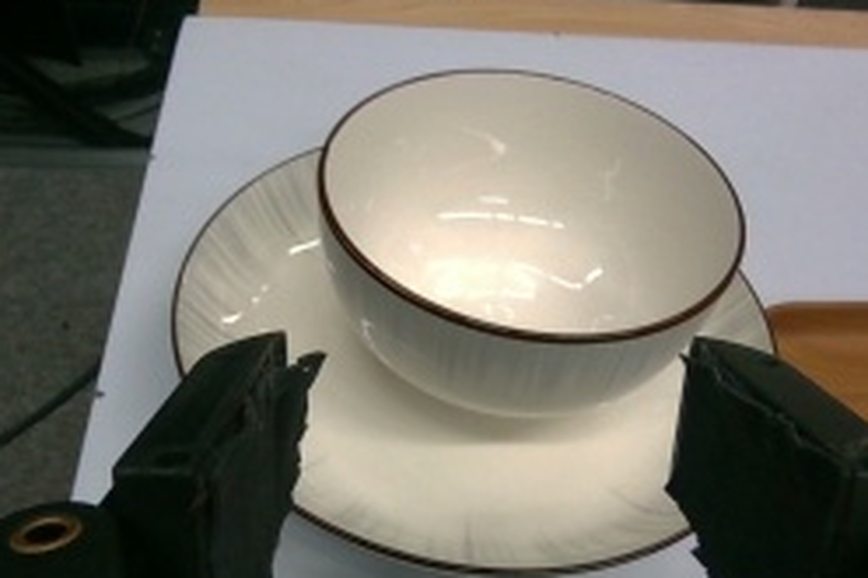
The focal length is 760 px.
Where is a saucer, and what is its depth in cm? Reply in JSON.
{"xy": [470, 492], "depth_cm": 21.3}
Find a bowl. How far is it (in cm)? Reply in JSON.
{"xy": [533, 229], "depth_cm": 25.3}
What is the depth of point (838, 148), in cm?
36.8
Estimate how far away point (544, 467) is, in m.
0.22
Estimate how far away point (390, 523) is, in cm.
19.5
